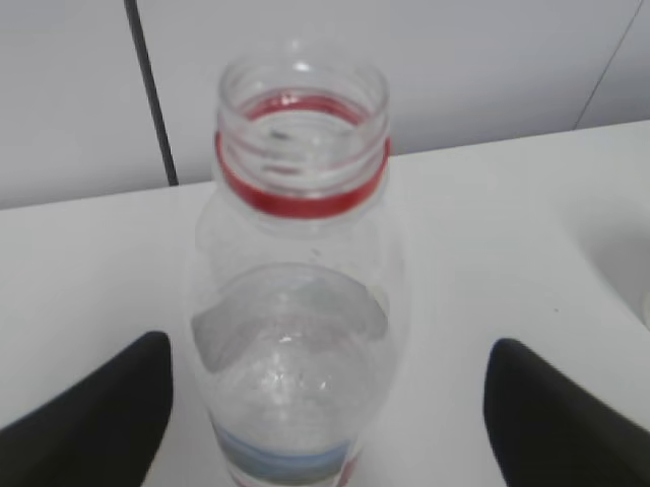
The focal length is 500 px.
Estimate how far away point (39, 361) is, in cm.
28.0
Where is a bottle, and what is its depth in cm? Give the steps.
Position in the image: (299, 319)
Opposite edges: (192, 264), (402, 264)
Span in pixels = 402 − 192 = 210 px
True span ≈ 14.2 cm
Depth = focal length × true span / span in pixels = 500 × 14.2 / 210 = 33.8 cm
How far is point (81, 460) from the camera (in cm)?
7.4
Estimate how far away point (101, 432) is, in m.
0.079
